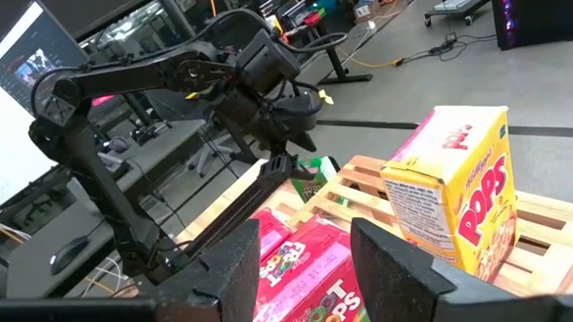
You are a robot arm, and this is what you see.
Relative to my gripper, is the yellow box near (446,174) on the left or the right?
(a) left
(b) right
(b)
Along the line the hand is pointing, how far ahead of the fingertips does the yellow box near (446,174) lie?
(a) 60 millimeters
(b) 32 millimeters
(a)
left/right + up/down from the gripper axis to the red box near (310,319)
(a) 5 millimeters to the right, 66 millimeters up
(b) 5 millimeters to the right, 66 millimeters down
(b)
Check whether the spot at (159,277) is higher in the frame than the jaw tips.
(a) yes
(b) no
(b)
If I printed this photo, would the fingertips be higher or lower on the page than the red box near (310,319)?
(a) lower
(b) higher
(b)
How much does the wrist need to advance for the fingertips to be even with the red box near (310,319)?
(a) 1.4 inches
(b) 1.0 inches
(b)
